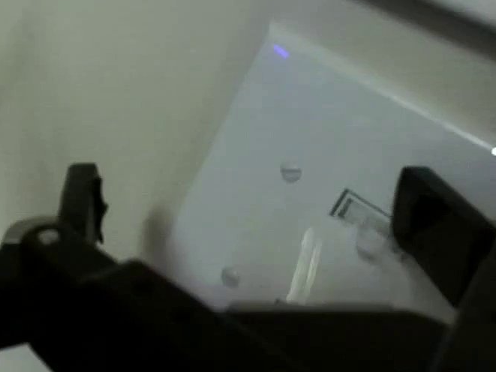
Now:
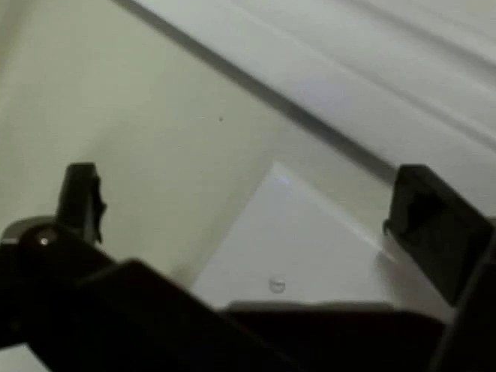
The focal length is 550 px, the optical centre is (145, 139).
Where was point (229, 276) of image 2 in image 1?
[231, 170]
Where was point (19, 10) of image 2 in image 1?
out of view
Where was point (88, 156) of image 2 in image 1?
[47, 59]
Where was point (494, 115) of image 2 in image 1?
out of view
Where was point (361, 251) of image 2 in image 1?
[389, 115]
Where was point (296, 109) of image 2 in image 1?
out of view
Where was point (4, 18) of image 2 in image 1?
out of view
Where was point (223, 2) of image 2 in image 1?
out of view
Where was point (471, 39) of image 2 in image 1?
out of view
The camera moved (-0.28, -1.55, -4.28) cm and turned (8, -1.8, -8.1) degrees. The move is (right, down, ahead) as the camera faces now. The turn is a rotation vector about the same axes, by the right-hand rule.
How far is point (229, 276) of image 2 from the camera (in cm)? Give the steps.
Match in image 1: (231, 170)
Lens distortion: small
With the camera's turn undone = (231, 170) rotated by (-8, 1.8, 8.1) degrees = (240, 262)
Disparity in y = 262 - 276 = -14 px
Pixels from centre = 262 - 139 = 123 px
Depth = (focal length * move down - pixels from centre * move ahead) / disparity = (550 * (-1.55) - 123 * (-4.28)) / (-14) = (-852.5 - (-526.44)) / (-14) = -326.06 / (-14) = 23.3 cm
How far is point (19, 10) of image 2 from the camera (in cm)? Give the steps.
Match in image 1: out of view, so can't triangulate
Depth by eye ≈ 34.6 cm
